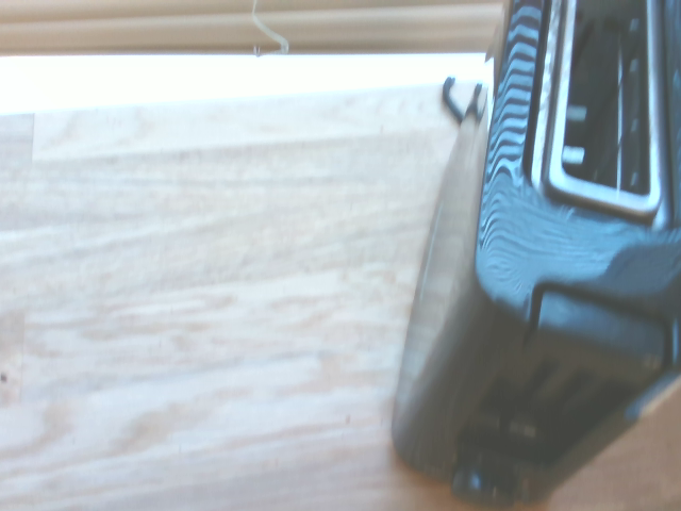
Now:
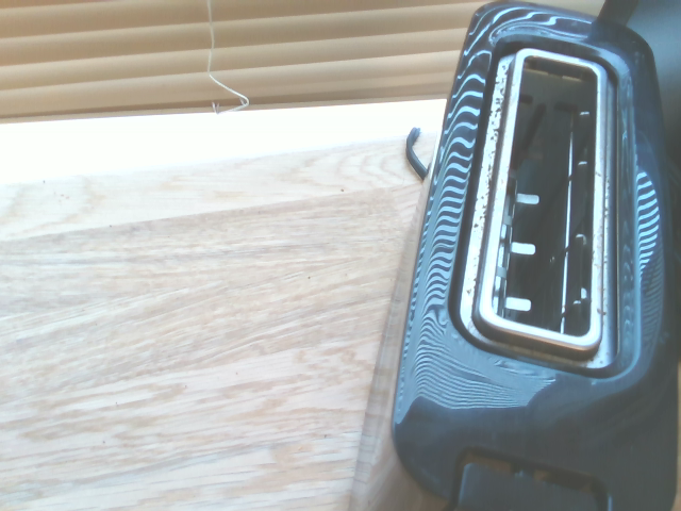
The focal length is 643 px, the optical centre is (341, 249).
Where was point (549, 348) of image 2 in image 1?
[613, 210]
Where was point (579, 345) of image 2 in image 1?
[639, 209]
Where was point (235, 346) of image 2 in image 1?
[282, 264]
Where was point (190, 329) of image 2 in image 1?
[239, 247]
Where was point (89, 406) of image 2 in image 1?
[145, 311]
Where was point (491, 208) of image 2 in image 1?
[555, 94]
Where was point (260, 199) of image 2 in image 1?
[303, 134]
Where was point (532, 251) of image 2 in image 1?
[581, 156]
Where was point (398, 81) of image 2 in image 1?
[433, 33]
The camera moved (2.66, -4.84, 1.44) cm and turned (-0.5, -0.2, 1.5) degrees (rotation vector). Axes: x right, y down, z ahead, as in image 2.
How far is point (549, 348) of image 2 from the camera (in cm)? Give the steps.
Match in image 1: (613, 210)
Lens distortion: small
Corrected for the turn = (613, 210) rotated by (0.5, 0.2, -1.5) degrees = (615, 197)
Parallax in y = 197 - 348 = -151 px
Pixels from centre = 197 - 249 = -52 px
Depth = (focal length · move down - pixels from centre · move ahead) / parallax = (643 · (-4.84) - (-52) · 1.44) / (-151) = (-3112.12 - (-74.88)) / (-151) = -3037.24 / (-151) = 20.1 cm
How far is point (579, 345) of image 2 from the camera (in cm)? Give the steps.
Match in image 1: (639, 209)
Lens distortion: small
Corrected for the turn = (639, 209) rotated by (0.5, 0.2, -1.5) degrees = (641, 195)
Parallax in y = 195 - 345 = -150 px
Pixels from centre = 195 - 249 = -54 px
Depth = (focal length · move down - pixels from centre · move ahead) / parallax = (643 · (-4.84) - (-54) · 1.44) / (-150) = (-3112.12 - (-77.76)) / (-150) = -3034.36 / (-150) = 20.2 cm
